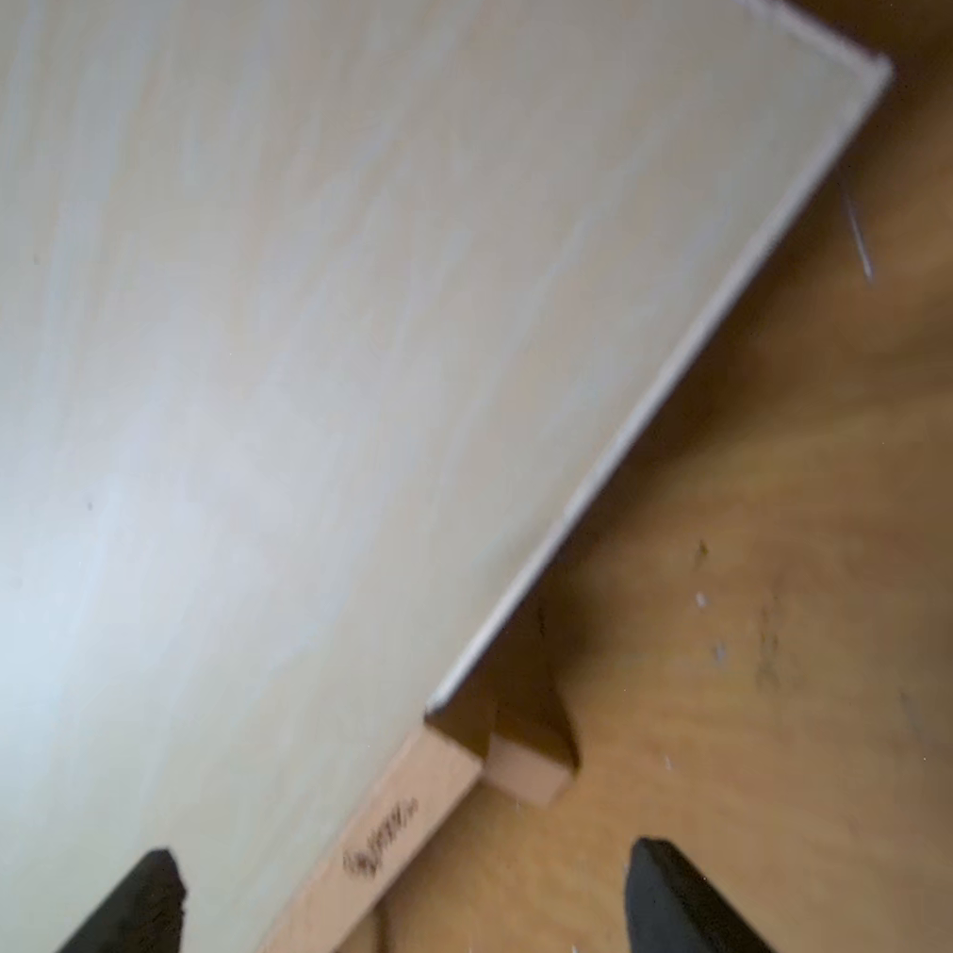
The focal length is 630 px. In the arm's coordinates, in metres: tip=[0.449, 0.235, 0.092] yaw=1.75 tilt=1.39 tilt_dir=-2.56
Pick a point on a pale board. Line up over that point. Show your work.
Pale board: at (164, 310)
Spot straight below the gripper: (804, 930)
Offset right in the image ≈ -0.009 m
Offset up in the image ≈ 0.110 m
Image right, in the arm's axes = (cos(yaw), sin(yaw)) = (cos(1.75), sin(1.75)) = (-0.178, 0.984)
Image up, in the arm's axes = (-sin(yaw), cos(yaw)) = (-0.984, -0.178)
Move = offset right · image right + offset up · image up = -0.009 · (-0.178, 0.984) + 0.110 · (-0.984, -0.178) = (-0.107, -0.028) m
Goal = tip + move = (0.449, 0.235) + (-0.107, -0.028) = (0.342, 0.207) m
Distance to move = √((-0.107)² + (-0.028)²) = 0.111 m
Lined up before the move (within 0.02 m)? 0.111 ≥ 0.02, so no
